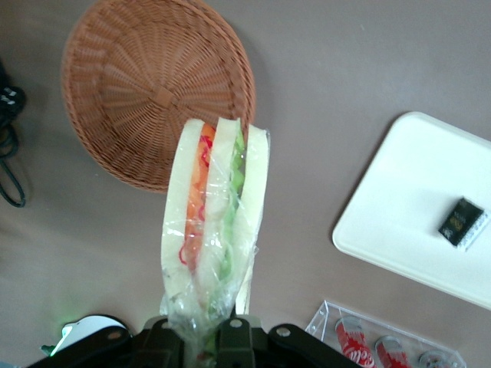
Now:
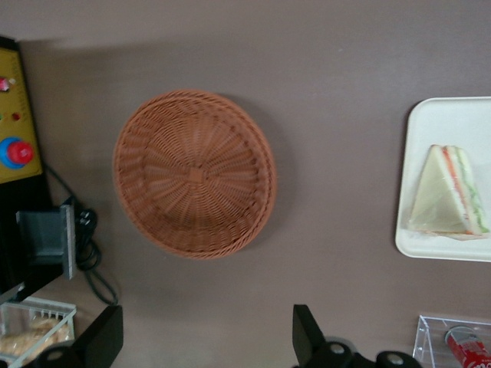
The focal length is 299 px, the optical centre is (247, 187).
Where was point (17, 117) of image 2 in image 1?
out of view
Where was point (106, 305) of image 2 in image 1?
[9, 204]
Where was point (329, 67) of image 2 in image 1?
[344, 40]
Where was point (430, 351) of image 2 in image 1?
[322, 331]
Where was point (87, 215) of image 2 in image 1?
[12, 93]
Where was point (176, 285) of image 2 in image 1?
[101, 207]
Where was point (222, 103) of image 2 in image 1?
[222, 28]
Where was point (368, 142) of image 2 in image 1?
[348, 132]
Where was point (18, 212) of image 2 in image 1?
out of view
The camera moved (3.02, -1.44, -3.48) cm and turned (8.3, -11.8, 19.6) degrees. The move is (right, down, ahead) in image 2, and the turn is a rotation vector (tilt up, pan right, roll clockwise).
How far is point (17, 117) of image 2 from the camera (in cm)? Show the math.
Match in image 1: out of view, so can't triangulate
Estimated depth ≈ 54.2 cm
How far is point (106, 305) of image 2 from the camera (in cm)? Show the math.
Match in image 1: (9, 204)
Lens distortion: small
With the camera's turn undone = (9, 204) rotated by (-8.3, 11.8, -19.6) degrees = (113, 305)
Parallax in x = 113 - 106 = 7 px, too small to triangulate
Estimated depth ≈ 68.0 cm
